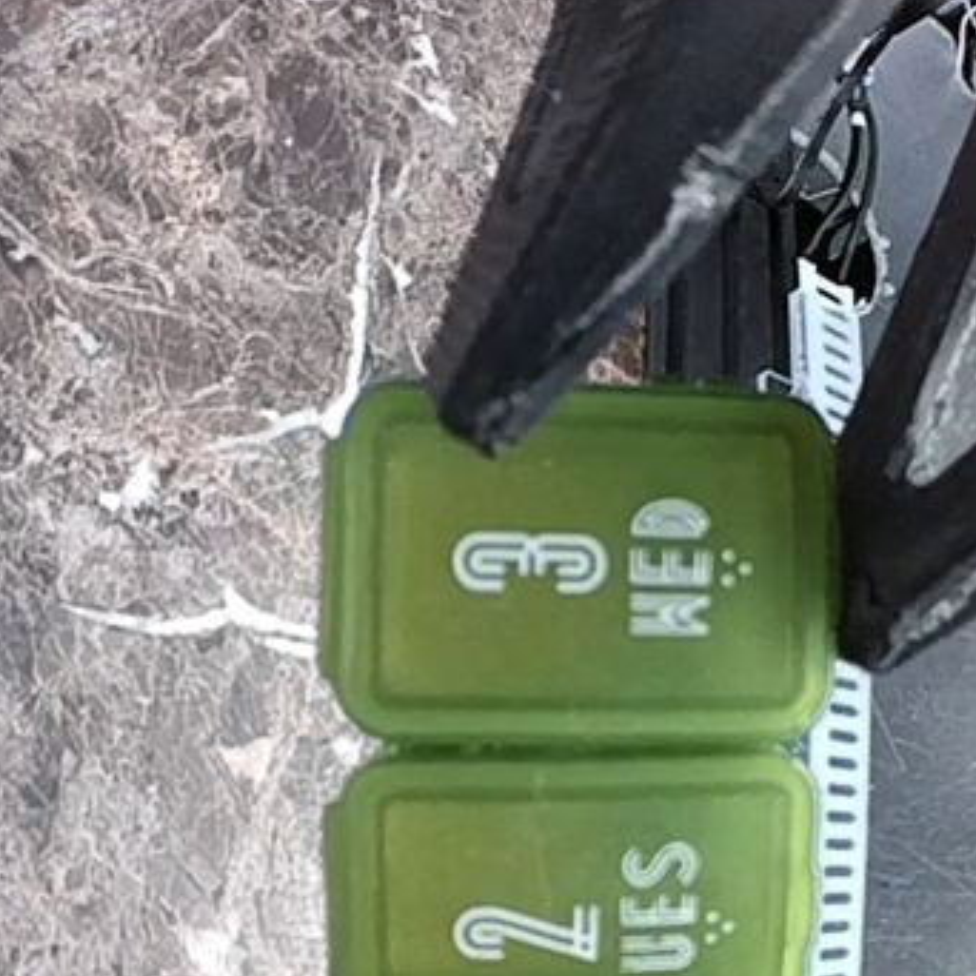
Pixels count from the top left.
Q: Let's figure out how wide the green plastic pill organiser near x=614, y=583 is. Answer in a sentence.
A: From the image, the width of the green plastic pill organiser near x=614, y=583 is estimated at 0.027 m.
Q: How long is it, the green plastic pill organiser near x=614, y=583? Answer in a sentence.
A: Along its longest axis, the green plastic pill organiser near x=614, y=583 measures 0.040 m.
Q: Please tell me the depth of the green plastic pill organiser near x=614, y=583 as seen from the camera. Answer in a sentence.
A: Measured from the camera, the green plastic pill organiser near x=614, y=583 is 0.074 m away.
